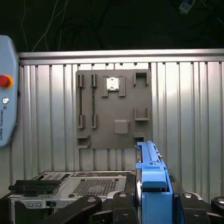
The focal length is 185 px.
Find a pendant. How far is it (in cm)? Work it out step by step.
Pixel: (0, 88)
Edges: (2, 35), (2, 146)
Size in the image = 146 - 35 = 111 px
Real size ≈ 29.5 cm
Distance from the camera = focal length * real size / size in the image = 185 * 29.5 / 111 = 49.2 cm
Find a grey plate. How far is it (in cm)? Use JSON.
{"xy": [114, 109], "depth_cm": 51.1}
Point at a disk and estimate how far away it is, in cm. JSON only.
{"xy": [152, 179], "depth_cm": 12.0}
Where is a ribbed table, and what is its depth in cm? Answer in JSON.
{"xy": [219, 116], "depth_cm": 52.2}
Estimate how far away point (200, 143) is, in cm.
52.2
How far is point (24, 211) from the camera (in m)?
0.396
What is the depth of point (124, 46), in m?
1.343
